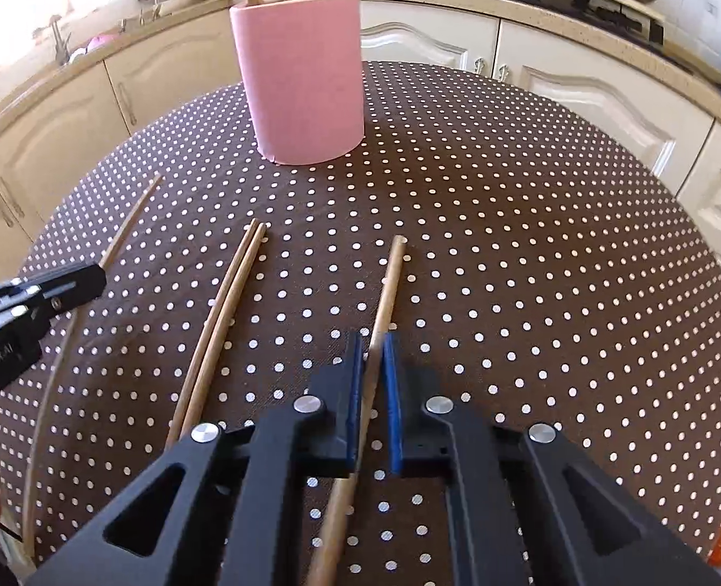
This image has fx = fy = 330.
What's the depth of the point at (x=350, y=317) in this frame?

0.144 m.

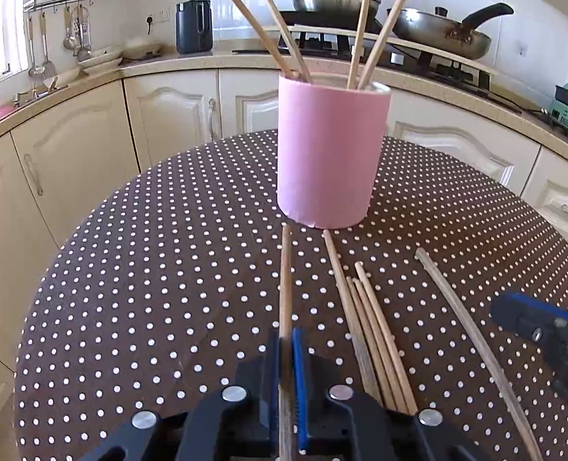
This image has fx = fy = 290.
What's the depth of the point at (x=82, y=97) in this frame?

0.669 m.

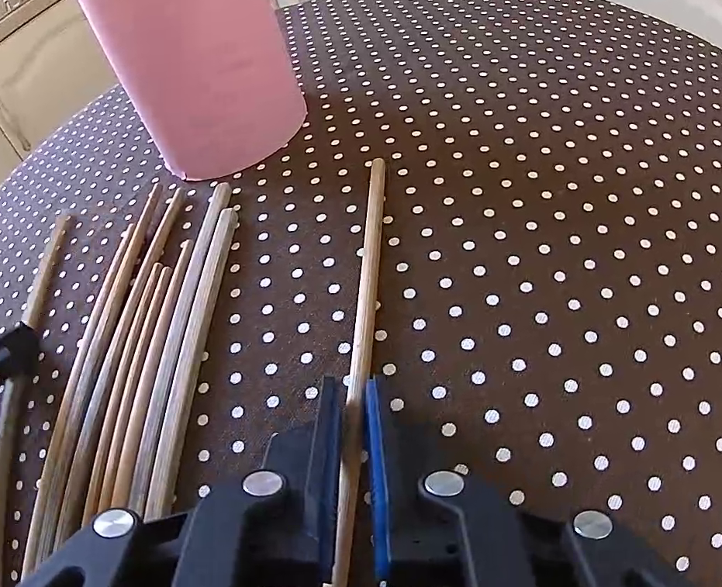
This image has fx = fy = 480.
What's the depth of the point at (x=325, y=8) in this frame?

0.337 m.

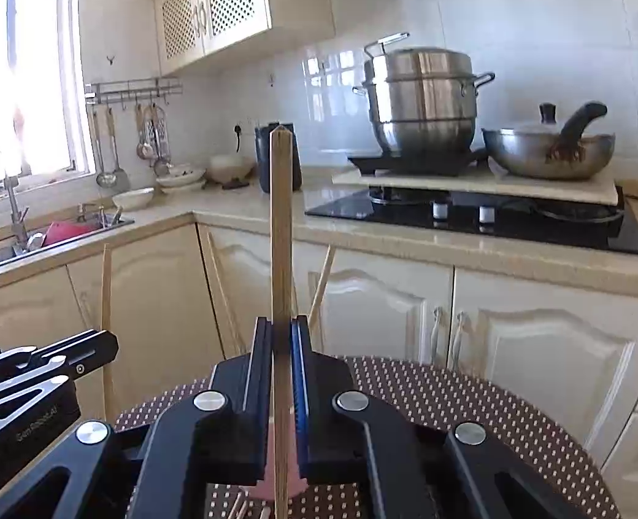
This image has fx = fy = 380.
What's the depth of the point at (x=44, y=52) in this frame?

1.104 m.

